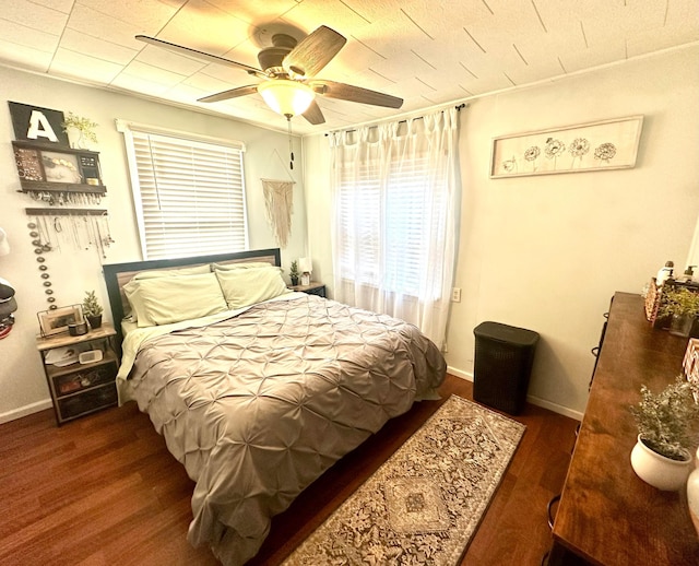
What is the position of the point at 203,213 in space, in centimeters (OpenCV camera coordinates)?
(-147, -70, 306)

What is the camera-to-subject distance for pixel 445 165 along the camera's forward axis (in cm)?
267

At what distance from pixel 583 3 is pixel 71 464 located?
3665 mm

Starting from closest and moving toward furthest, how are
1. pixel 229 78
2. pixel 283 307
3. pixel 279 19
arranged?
pixel 279 19 < pixel 229 78 < pixel 283 307

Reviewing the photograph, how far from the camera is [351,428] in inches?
69.7

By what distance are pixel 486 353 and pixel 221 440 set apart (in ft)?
6.54

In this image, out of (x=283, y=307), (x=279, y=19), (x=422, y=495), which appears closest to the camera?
(x=279, y=19)

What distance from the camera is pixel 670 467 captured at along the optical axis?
633mm

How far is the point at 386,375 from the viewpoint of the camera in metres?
2.01

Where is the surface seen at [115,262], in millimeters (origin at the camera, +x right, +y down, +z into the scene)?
(-1998, -172, 2588)

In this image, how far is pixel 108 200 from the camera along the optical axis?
2504mm

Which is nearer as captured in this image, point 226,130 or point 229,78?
point 229,78

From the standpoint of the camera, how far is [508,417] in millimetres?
2357

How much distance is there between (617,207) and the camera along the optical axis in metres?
2.00

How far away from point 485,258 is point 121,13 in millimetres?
2753

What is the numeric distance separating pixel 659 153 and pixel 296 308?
276 centimetres

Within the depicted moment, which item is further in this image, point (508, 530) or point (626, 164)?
point (626, 164)

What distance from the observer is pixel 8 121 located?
6.70ft

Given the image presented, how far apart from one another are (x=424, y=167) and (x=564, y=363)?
6.57 feet

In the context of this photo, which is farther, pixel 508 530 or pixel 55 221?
pixel 55 221

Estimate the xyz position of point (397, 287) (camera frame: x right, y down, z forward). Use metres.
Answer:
(0.50, 0.05, 3.22)

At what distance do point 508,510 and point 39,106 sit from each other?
3.93 meters

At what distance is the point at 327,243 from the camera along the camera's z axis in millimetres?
3875
